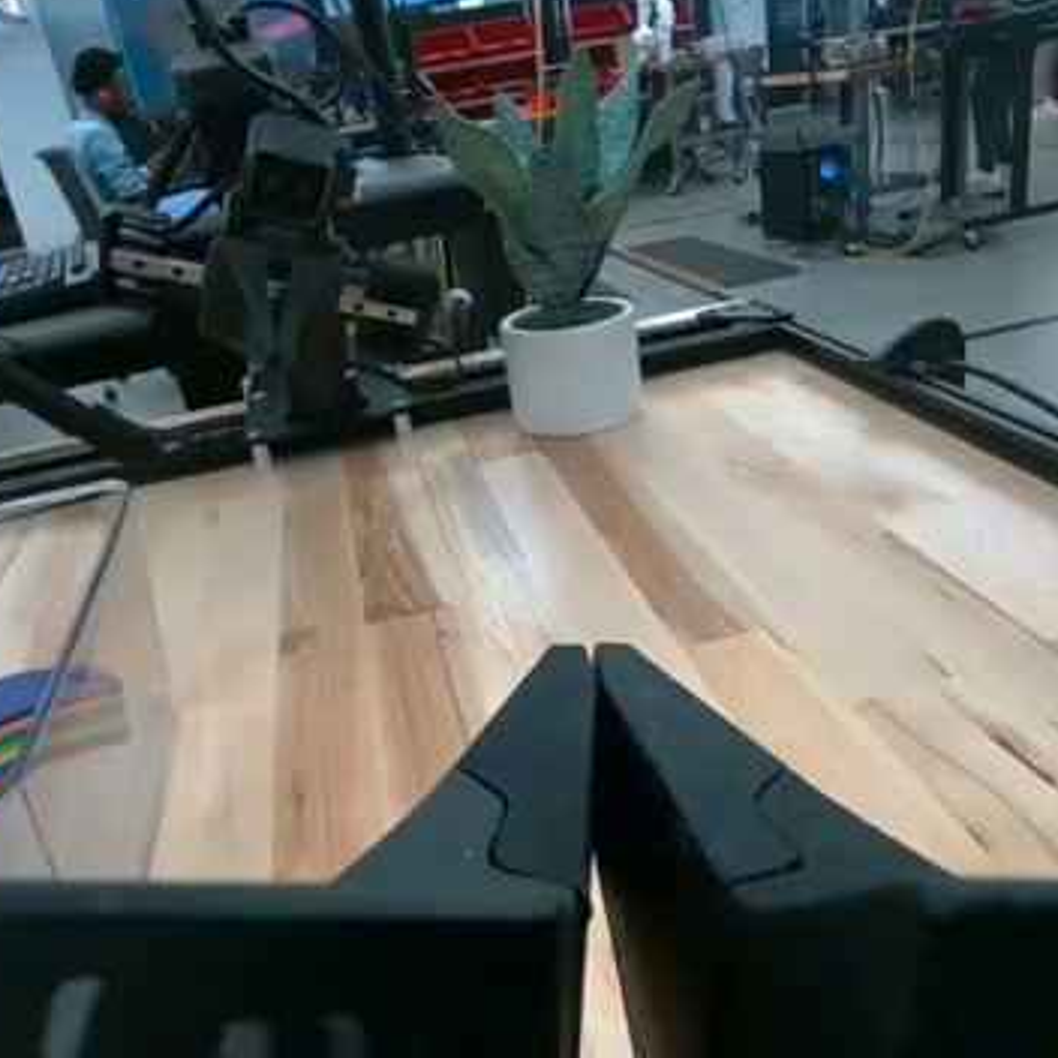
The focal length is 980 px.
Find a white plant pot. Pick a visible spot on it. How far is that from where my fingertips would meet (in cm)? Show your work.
Where the fingertips would meet: pixel (590, 692), depth ~ 10.9 cm
White plant pot: pixel (575, 377), depth ~ 67.7 cm
Forward = object depth - fingertip depth = 67.7 - 10.9 = 56.8 cm
Right of the fingertips ~ 4.5 cm
Down from the fingertips ~ -12.1 cm
Total distance = sqrt(forward**2 + right**2 + down**2) = sqrt(56.8**2 + 4.5**2 + (-12.1)**2) = 58.2 cm
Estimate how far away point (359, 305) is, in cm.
58.0
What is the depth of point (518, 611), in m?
0.48
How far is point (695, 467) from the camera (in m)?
0.61
